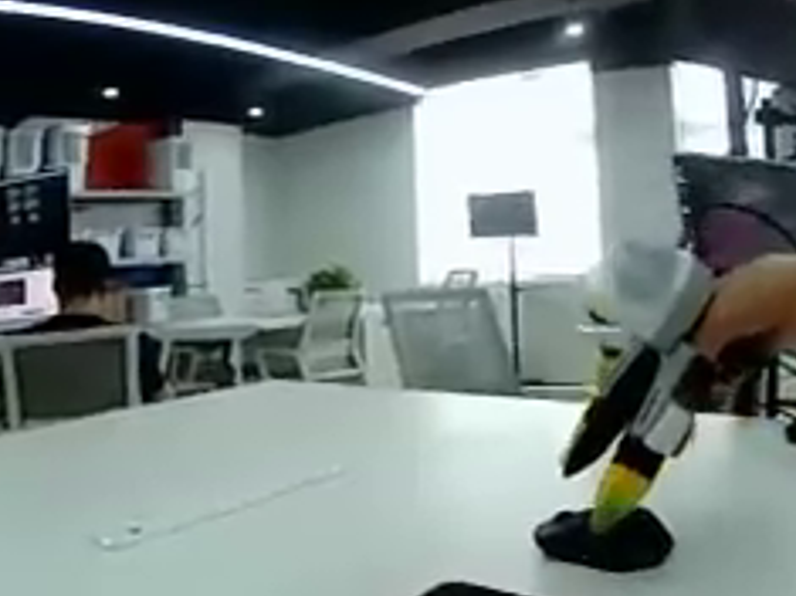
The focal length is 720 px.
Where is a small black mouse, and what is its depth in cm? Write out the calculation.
Location: (641, 543)
Opposite edges: (536, 540), (672, 540)
Apparent size = 672 - 536 = 136 px
Physical size ≈ 9.7 cm
Distance from the camera = focal length · physical size / apparent size = 720 · 9.7 / 136 = 51.4 cm
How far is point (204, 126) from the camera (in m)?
5.81
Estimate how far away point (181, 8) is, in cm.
405.1
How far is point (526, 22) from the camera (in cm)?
458.2
